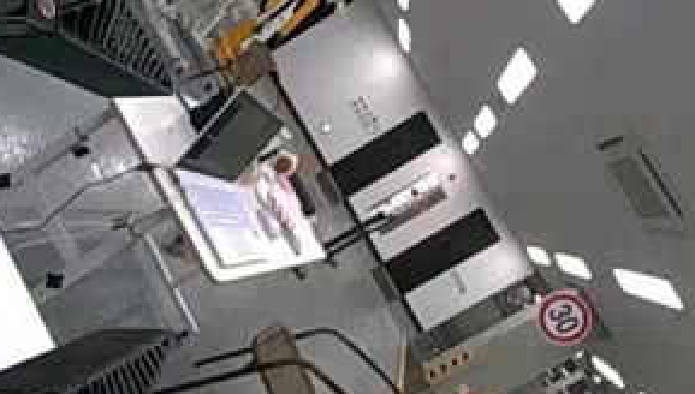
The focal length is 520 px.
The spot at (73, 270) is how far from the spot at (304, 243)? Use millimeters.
~860 mm.
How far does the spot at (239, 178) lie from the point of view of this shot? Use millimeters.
~1593 mm.
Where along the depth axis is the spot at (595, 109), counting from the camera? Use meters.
~4.119 m.
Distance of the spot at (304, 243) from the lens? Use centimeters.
~190.1 cm.
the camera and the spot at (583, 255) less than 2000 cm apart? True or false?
True.
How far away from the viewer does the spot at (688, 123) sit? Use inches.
~119.3 in.
